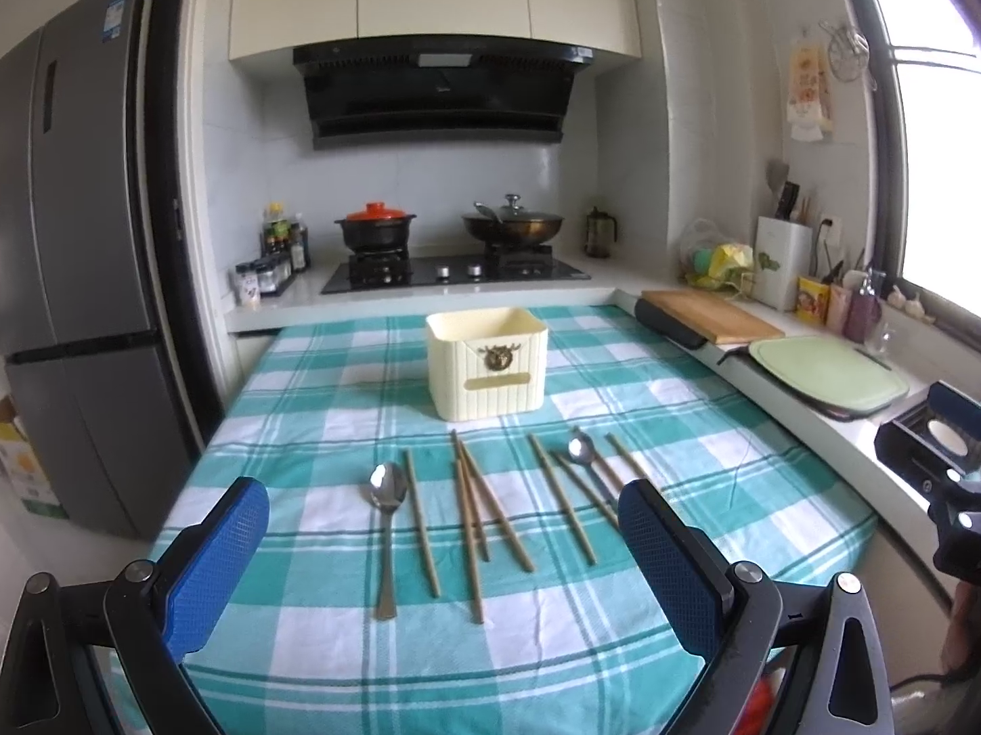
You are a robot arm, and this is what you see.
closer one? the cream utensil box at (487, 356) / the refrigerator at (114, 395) The cream utensil box
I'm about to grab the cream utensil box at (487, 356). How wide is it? 168 millimeters
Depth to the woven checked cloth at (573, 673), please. 243 millimeters
